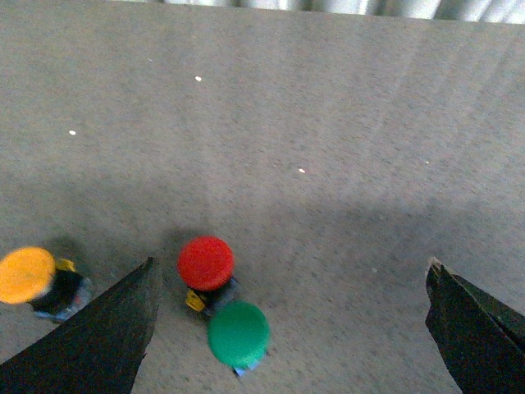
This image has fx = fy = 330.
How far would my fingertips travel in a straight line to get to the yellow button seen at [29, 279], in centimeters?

The yellow button seen at [29, 279] is 19.1 cm away.

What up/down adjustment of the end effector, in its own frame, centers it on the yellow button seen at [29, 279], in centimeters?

The TCP, moving up or down in the gripper frame to center on the yellow button seen at [29, 279], needs to go 7.7 cm down.

